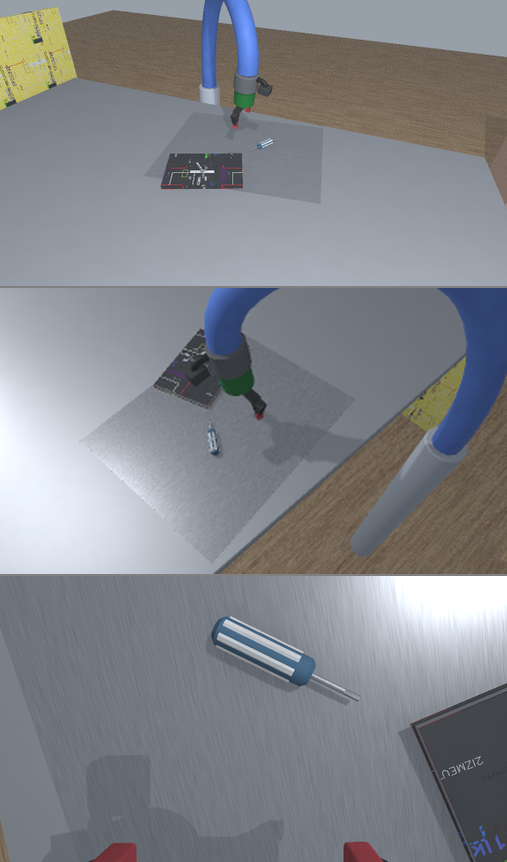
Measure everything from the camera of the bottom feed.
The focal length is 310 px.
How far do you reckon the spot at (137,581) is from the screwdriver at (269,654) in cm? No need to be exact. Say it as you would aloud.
Ten centimetres.
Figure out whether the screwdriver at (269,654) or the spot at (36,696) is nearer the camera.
The screwdriver at (269,654).
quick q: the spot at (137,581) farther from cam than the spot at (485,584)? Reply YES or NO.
YES.
